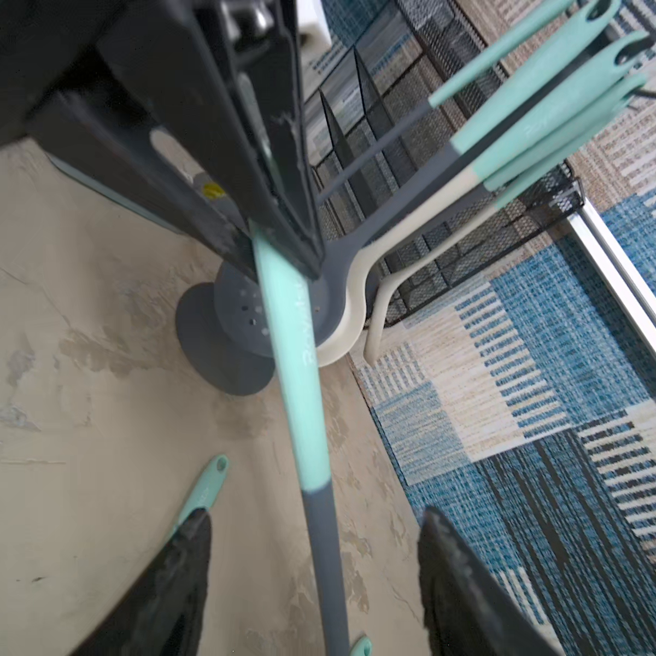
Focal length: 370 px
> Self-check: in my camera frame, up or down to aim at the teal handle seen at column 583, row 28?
up
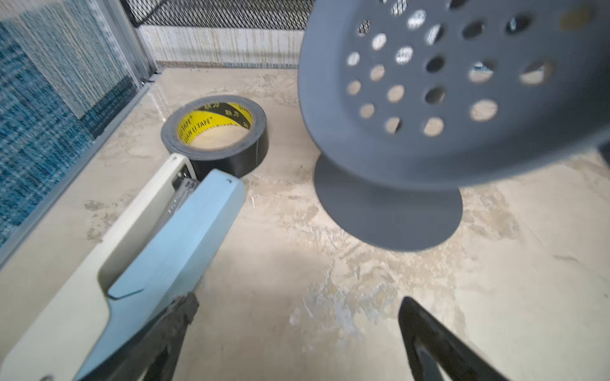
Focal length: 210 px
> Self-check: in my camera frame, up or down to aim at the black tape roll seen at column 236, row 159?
up
